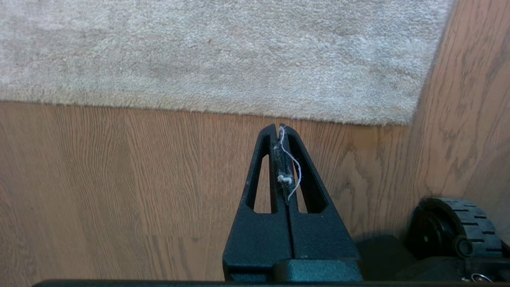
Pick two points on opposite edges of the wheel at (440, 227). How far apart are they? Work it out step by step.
Real size ≈ 13.7 cm
Edge pixels: (409, 229), (493, 226)
Size in pixels = √((493 - 409)² + (229 - 226)²) = 84 px
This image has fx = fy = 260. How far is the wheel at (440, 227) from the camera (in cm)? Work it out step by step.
Depth = focal length · real size / size in pixels = 260 · 13.7 / 84 = 42.4 cm
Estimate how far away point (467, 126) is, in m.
0.437
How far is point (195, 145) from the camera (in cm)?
46.1
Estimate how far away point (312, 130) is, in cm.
44.8
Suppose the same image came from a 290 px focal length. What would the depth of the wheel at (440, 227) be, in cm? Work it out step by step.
Depth = focal length · real size / size in pixels = 290 · 13.7 / 84 = 47.3 cm
